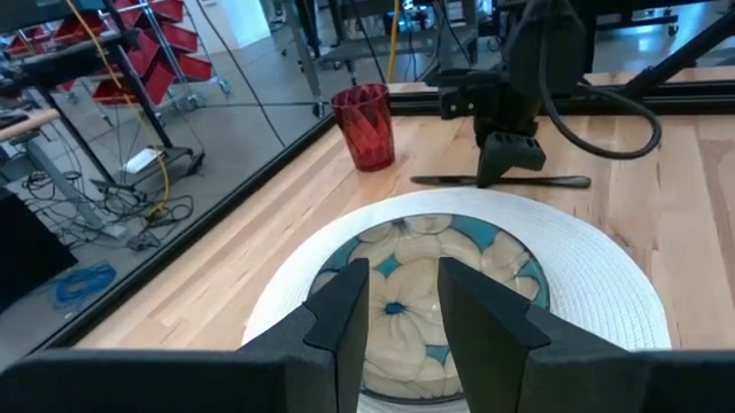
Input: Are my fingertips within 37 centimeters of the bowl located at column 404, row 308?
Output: yes
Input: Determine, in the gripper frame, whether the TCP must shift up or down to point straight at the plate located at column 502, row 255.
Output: down
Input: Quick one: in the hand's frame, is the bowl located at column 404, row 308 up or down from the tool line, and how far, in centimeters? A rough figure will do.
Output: down: 15
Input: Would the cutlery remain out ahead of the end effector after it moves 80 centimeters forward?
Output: no
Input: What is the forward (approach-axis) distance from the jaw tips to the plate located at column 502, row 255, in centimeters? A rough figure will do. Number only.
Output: 22
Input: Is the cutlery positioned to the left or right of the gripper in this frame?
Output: right
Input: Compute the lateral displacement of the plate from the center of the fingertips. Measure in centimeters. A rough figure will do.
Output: right: 12
